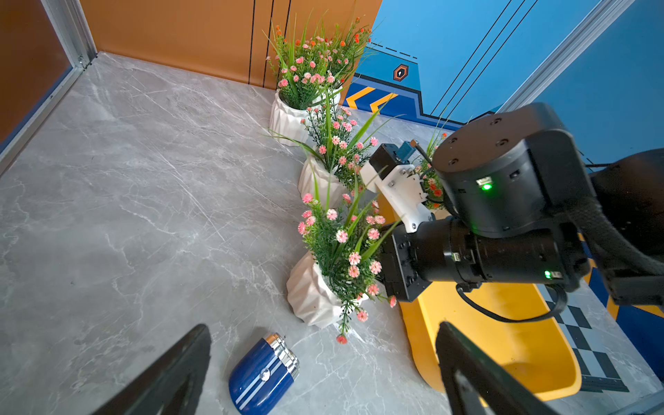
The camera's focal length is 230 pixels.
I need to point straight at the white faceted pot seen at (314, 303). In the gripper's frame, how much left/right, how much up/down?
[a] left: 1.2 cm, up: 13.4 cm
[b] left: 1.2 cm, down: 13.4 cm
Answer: b
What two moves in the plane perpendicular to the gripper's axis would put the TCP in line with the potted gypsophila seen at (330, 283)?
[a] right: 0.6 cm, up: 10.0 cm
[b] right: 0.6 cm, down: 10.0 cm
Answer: b
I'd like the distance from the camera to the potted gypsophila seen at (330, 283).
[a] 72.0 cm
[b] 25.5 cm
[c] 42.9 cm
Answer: b
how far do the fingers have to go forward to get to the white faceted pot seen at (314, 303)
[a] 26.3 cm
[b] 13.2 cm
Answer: b
